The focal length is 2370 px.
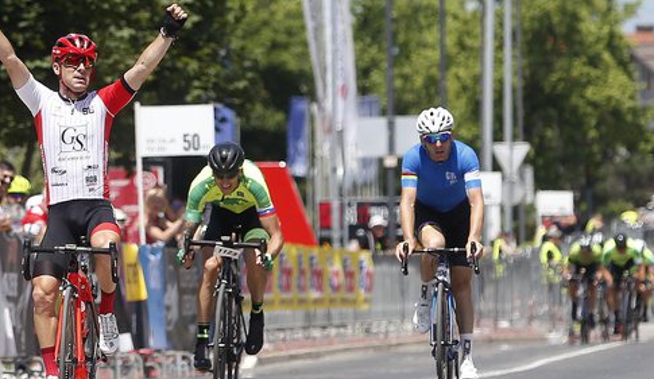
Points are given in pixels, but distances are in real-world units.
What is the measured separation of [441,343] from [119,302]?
738 centimetres

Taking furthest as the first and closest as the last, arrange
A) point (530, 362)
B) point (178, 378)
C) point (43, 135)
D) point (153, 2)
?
point (153, 2), point (530, 362), point (178, 378), point (43, 135)

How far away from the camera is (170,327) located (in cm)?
2352

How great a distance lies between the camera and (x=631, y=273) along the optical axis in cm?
3526

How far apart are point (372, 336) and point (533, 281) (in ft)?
28.2

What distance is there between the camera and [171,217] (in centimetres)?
2400

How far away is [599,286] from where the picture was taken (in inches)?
1364

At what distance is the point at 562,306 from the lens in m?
43.6

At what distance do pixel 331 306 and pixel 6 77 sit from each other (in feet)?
18.1

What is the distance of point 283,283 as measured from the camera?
29.8 m

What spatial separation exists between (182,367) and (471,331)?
8.38 m

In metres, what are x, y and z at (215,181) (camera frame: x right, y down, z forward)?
(-0.70, -0.05, 14.91)

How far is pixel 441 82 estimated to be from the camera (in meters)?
47.3

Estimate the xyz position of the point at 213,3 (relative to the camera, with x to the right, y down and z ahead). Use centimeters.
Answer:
(-209, -344, 4385)

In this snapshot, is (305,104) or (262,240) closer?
(262,240)

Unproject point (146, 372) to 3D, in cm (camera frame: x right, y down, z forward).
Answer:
(-170, 173, 2237)

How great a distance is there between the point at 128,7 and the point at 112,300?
2382 cm

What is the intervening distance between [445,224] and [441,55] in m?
34.3

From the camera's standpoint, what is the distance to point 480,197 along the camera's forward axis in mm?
14860

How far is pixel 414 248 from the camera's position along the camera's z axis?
48.6 feet

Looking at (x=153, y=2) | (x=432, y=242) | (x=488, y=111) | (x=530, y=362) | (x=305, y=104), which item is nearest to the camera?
(x=432, y=242)

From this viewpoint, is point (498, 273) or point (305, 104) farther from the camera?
point (305, 104)

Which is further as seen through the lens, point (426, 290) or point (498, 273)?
point (498, 273)
